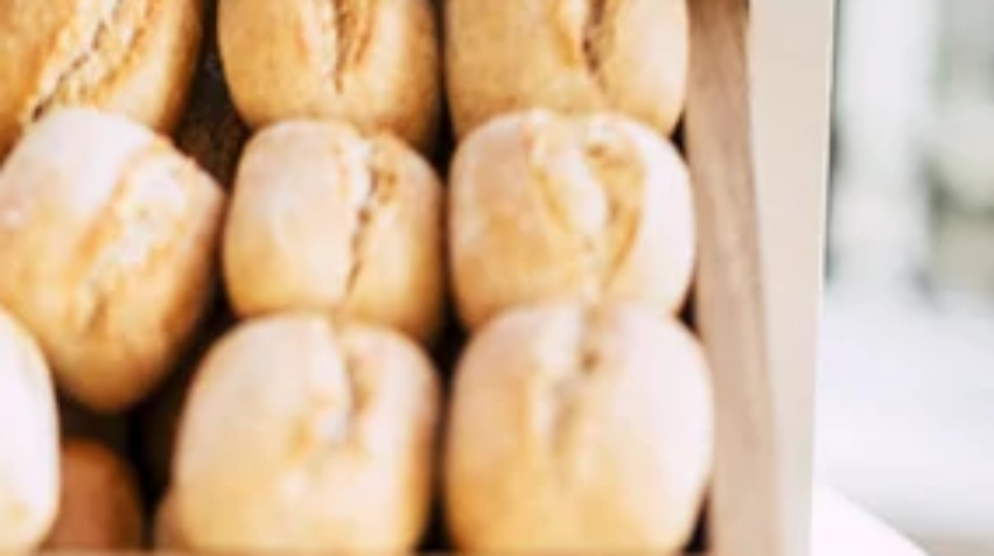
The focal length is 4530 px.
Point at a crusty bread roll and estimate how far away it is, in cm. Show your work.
Position in the image: (96, 253)
Opposite edges: (68, 113), (131, 403)
Span in the image = √((131 − 68)² + (403 − 113)²) = 297 px
Physical span ≈ 7.0 cm
Depth = focal length × physical span ÷ span in the image = 4530 × 7.0 ÷ 297 = 106.8 cm
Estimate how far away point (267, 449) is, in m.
1.010
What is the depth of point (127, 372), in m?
1.075
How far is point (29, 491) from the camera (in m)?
1.011
